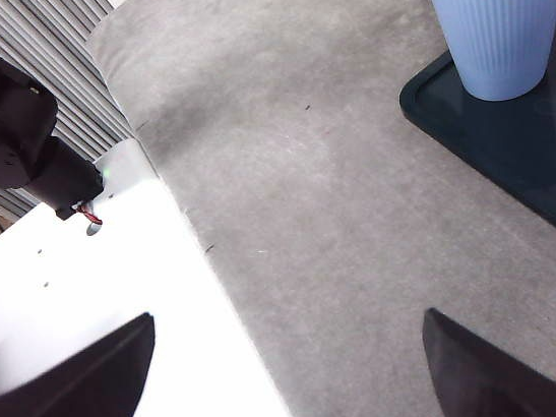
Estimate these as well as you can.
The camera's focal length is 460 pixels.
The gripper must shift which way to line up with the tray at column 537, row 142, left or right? The tray? right.
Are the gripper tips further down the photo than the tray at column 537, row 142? Yes.
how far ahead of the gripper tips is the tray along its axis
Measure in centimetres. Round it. Around 19 cm forward.
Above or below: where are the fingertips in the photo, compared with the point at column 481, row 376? The fingertips appear above the point at column 481, row 376 in the photo.
